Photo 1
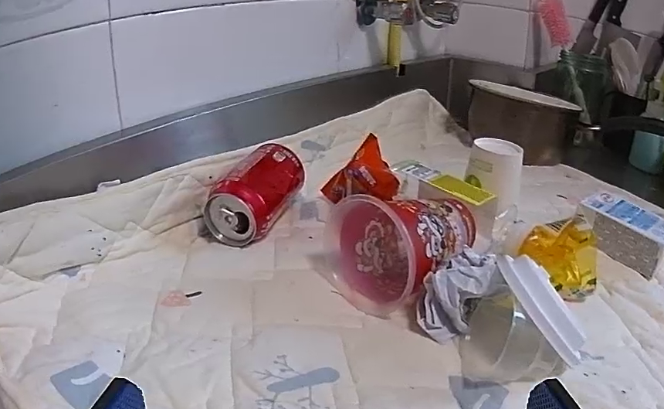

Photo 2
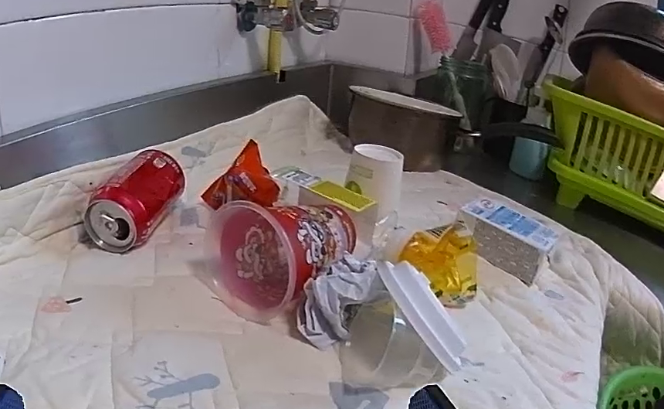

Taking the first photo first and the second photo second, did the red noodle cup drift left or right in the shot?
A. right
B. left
B
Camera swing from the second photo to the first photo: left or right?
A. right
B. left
B
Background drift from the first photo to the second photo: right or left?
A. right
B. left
B
